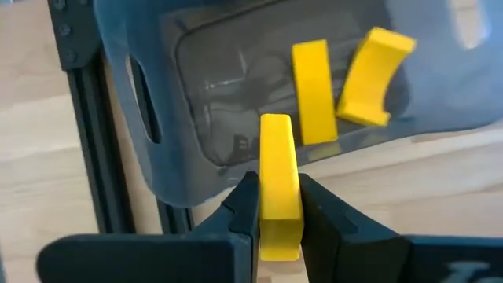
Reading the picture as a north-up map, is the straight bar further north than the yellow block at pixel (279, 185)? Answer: Yes
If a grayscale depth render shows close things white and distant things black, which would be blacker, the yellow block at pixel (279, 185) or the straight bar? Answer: The straight bar
